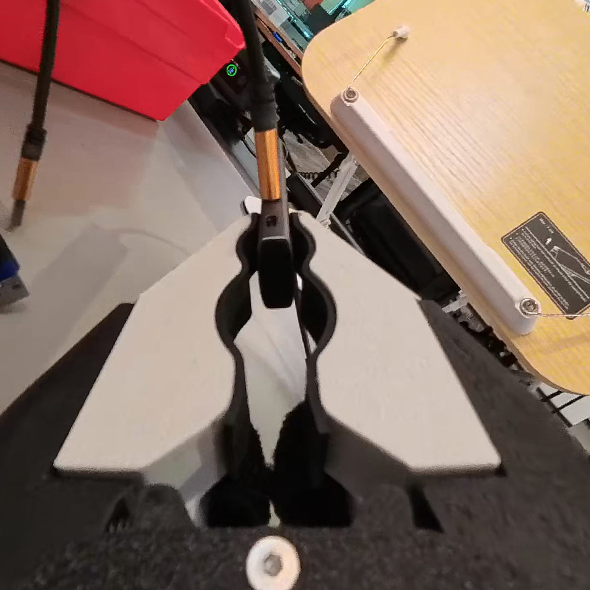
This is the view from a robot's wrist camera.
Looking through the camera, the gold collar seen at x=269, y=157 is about 12.9 centimeters away.
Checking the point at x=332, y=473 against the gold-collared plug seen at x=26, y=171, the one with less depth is the point at x=332, y=473.
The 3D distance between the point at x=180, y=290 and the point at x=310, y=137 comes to 321.8 centimeters.
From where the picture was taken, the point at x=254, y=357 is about 26.4 centimeters away.
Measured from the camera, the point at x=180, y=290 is 9.7 centimeters away.
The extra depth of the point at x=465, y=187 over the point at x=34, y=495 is 26.3 centimeters.
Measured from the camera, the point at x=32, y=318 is 16.5 centimeters away.
